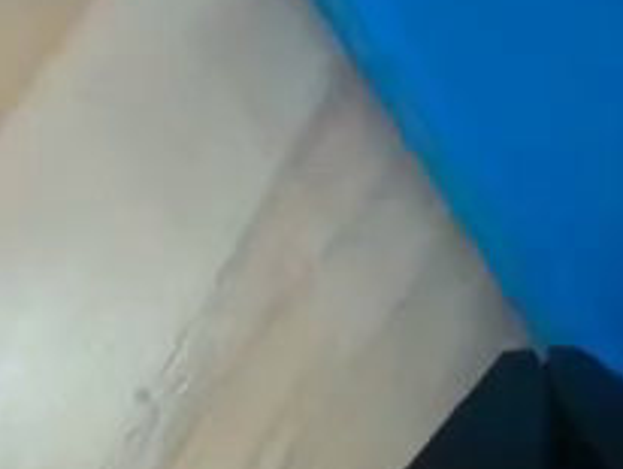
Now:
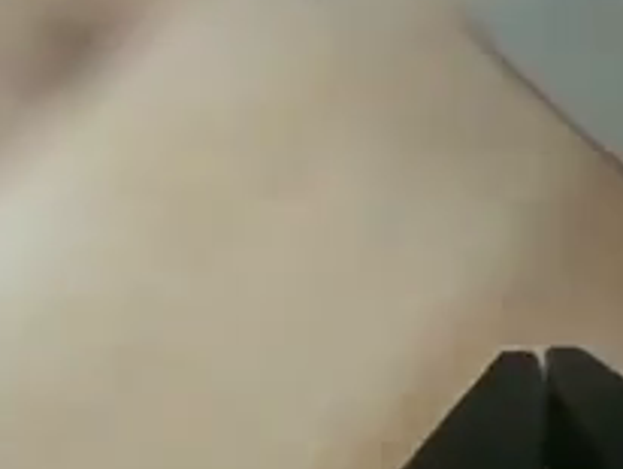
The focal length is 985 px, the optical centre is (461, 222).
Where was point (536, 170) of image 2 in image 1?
out of view
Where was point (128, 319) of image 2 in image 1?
out of view
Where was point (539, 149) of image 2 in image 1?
out of view
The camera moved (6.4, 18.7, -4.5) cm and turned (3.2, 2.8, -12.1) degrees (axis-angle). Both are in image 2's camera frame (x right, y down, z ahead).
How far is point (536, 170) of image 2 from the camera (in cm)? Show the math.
In image 1: out of view, so can't triangulate
Depth by eye ≈ 22.3 cm
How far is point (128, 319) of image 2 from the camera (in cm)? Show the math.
In image 1: out of view, so can't triangulate
Depth by eye ≈ 19.1 cm
